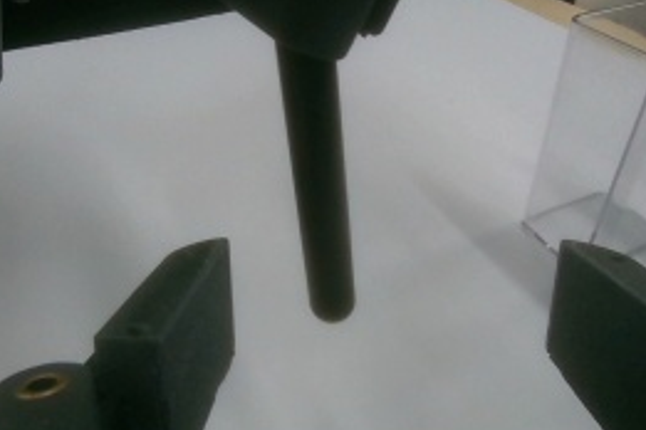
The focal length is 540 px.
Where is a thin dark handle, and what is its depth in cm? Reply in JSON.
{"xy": [315, 179], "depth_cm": 11.3}
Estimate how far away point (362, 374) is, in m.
0.207
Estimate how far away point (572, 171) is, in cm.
22.4
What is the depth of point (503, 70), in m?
0.397
